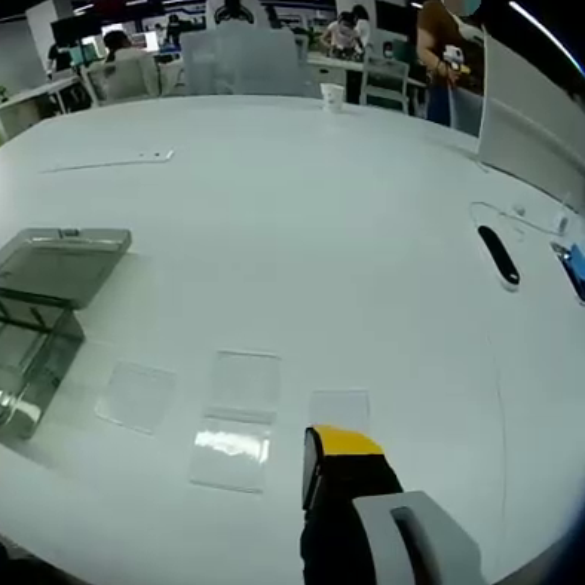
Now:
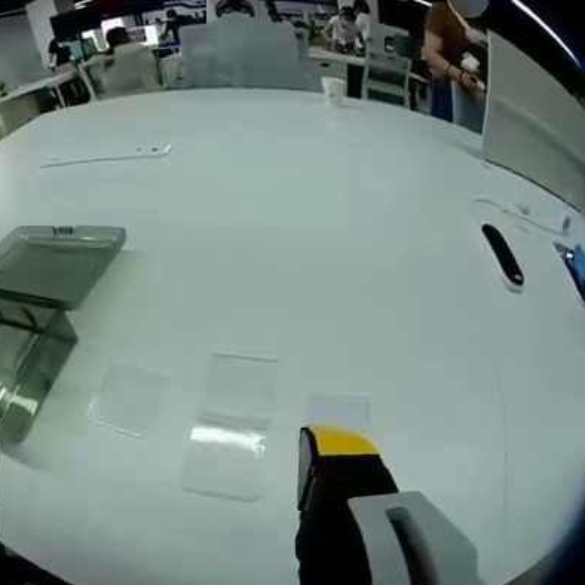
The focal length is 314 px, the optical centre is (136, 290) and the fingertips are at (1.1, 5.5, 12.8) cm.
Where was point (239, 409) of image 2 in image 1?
[244, 405]
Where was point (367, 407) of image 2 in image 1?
[367, 401]
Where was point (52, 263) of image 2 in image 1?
[58, 265]
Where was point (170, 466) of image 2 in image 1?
[176, 461]
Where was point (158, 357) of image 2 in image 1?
[164, 355]
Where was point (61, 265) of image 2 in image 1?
[67, 266]
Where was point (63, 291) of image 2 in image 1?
[70, 291]
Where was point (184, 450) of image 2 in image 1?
[191, 445]
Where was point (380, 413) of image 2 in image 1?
[381, 409]
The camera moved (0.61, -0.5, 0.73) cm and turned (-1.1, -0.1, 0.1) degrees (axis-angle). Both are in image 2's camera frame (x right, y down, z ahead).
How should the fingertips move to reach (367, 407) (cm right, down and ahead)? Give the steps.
In image 1: (367, 401)
Lens distortion: too large to triangulate
Estimated depth ≈ 16.9 cm
Right of the camera ≈ 16.7 cm
Down from the camera ≈ 8.5 cm
Offset = (right, down, depth) - fingertips = (16.7, 8.5, 16.9) - (1.1, 5.5, 12.8) = (15.6, 3.0, 4.1) cm
Would the fingertips close on that exact spot? no
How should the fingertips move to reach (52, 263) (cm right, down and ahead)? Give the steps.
In image 1: (58, 265)
Lens distortion: small
Without the rotation = (58, 265) rotated by (1.1, 0.1, -0.1) degrees = (58, 259)
Shift in x = 58 - 52 = 6 px, too small to triangulate
Estimated depth ≈ 33.6 cm
Right of the camera ≈ -9.2 cm
Down from the camera ≈ -2.9 cm
Offset = (right, down, depth) - fingertips = (-9.2, -2.9, 33.6) - (1.1, 5.5, 12.8) = (-10.3, -8.4, 20.8) cm
Would the fingertips close on that exact spot? no
